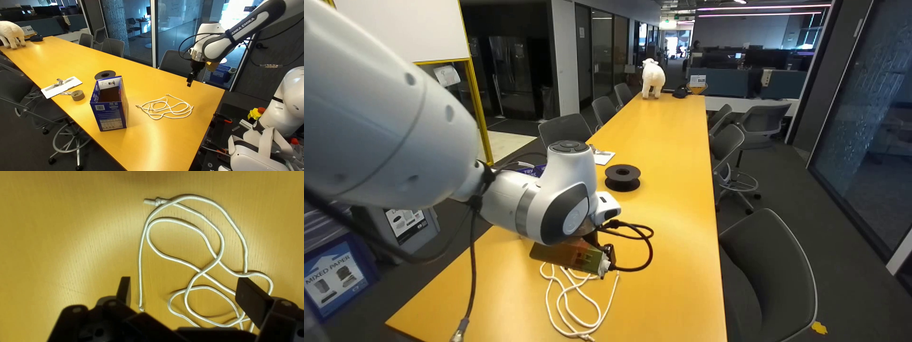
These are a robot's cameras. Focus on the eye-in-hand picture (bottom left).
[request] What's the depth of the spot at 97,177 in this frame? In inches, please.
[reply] The depth is 12.5 inches.
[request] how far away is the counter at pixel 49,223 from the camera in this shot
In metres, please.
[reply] The depth is 0.348 metres.
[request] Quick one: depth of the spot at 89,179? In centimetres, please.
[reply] About 31.8 centimetres from the camera.
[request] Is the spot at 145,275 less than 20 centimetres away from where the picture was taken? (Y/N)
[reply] N
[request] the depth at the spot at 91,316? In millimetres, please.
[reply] I'd say 110 millimetres.
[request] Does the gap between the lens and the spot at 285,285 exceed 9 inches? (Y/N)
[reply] Y
